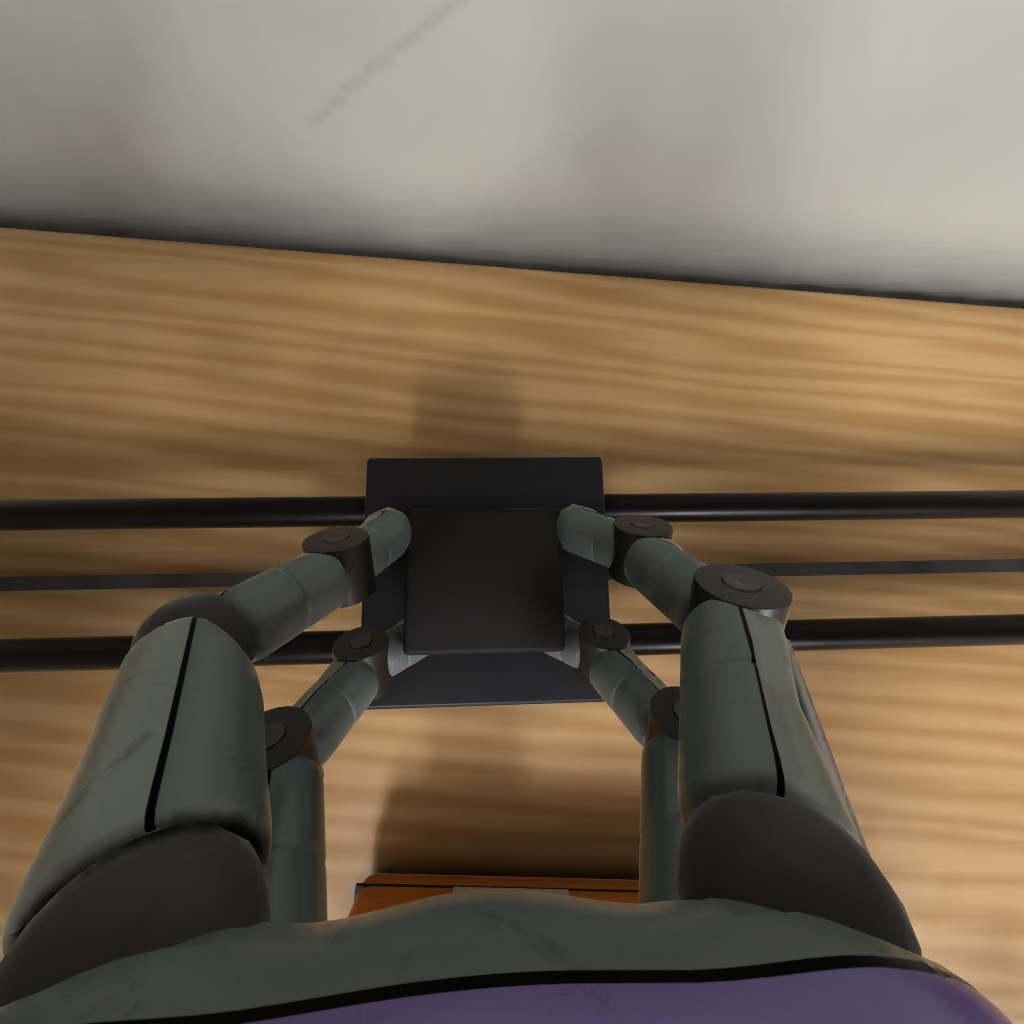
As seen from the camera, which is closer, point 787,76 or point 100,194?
point 787,76

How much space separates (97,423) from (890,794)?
0.453 m

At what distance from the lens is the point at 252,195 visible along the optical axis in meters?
0.209

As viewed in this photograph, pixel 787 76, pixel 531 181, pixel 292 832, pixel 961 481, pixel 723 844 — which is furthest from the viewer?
pixel 961 481

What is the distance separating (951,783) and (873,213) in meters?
0.296

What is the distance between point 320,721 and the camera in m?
0.094

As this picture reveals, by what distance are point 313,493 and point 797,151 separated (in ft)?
0.918

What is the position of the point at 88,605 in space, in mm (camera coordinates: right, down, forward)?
(-210, 46, 192)

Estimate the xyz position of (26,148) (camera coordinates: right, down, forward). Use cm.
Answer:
(-23.9, -17.9, 19.0)

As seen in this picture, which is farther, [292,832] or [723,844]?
[292,832]

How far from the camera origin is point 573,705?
19.5 cm

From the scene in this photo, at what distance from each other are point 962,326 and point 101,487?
497 millimetres

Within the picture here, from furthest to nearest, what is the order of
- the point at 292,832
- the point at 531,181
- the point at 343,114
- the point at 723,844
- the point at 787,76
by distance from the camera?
the point at 531,181, the point at 343,114, the point at 787,76, the point at 292,832, the point at 723,844

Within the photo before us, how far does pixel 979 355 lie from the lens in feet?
0.761

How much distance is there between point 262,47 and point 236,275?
0.104 metres

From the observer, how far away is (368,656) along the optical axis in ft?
0.367

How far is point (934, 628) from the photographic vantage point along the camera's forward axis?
175mm

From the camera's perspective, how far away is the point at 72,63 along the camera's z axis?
0.510 feet

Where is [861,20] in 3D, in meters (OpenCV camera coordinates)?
(0.120, -0.168, 0.132)

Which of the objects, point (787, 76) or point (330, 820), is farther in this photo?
point (330, 820)

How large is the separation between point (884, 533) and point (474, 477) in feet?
0.754

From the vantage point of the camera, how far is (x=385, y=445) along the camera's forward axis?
209 mm

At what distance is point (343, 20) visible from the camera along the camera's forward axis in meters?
0.139
